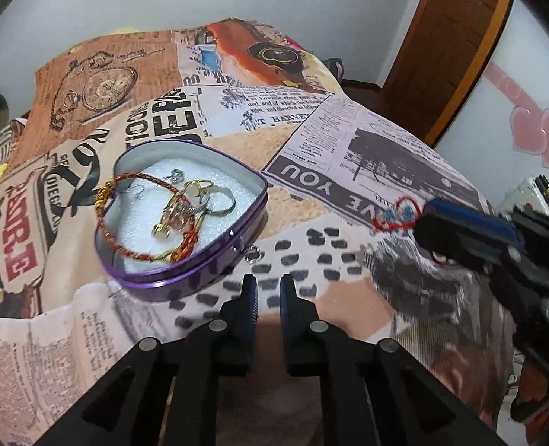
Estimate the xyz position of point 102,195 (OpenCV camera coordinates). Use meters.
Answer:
(-0.090, -0.015, 0.094)

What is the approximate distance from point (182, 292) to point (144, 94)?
0.391 m

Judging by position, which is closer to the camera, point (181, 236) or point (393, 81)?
point (181, 236)

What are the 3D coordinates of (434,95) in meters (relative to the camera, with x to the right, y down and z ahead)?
(1.251, -0.993, 1.246)

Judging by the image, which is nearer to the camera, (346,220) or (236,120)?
(346,220)

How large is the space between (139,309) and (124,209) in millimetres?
56

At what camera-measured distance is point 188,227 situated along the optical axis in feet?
0.374

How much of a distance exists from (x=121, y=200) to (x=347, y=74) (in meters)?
2.084

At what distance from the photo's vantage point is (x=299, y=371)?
0.216ft

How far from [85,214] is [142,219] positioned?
6.7 centimetres

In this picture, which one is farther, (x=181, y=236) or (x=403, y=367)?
(x=181, y=236)

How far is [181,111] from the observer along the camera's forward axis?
196 mm

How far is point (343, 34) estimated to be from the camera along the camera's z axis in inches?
47.93

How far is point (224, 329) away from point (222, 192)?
0.269 feet

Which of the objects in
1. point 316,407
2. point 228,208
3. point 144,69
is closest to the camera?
point 316,407

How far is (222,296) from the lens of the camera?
117mm

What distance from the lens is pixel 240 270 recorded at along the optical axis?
130 mm

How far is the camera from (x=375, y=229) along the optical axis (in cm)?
15.6

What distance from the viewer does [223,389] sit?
83mm

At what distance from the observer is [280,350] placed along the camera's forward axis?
10.1 centimetres

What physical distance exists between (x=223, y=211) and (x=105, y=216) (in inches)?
2.59

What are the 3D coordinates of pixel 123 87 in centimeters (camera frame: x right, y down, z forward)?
(-29.9, -27.1, 32.1)

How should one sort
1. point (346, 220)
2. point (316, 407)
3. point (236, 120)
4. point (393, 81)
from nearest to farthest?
point (316, 407), point (346, 220), point (236, 120), point (393, 81)
